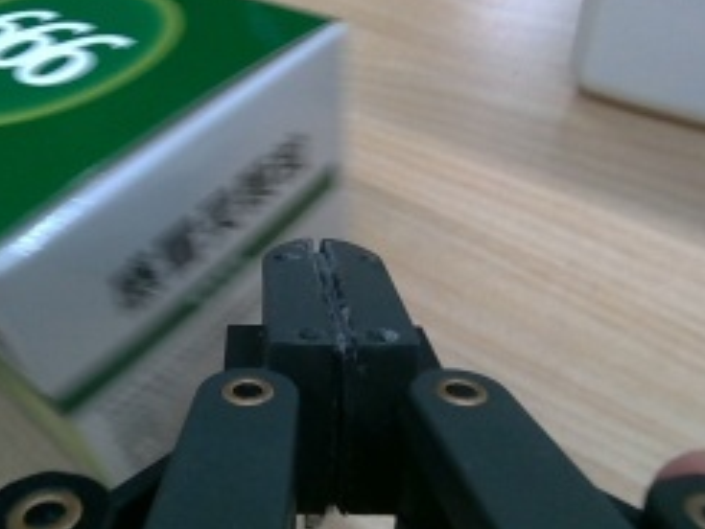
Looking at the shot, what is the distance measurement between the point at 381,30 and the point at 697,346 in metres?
0.185

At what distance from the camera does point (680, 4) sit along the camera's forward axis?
19.6 centimetres

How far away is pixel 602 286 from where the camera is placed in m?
0.167

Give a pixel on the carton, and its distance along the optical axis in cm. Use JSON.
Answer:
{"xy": [90, 159], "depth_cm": 9.1}

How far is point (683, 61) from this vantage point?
0.675ft

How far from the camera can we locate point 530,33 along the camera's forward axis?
26.7 centimetres

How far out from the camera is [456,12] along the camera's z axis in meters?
0.285

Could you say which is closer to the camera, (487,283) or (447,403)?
(447,403)

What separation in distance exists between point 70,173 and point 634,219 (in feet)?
0.500

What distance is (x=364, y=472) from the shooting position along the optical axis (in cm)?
7.9

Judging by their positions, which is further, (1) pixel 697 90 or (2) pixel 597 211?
(1) pixel 697 90

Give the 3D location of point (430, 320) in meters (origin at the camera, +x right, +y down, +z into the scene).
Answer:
(0.019, 0.014, 0.160)

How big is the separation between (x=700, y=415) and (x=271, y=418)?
0.366 ft

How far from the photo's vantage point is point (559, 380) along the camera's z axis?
14.7cm

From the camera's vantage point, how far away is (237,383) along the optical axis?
0.230 ft

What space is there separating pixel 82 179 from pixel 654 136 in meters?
0.185

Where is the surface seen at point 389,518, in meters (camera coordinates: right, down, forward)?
(0.007, 0.049, 0.122)

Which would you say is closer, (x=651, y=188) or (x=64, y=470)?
(x=64, y=470)
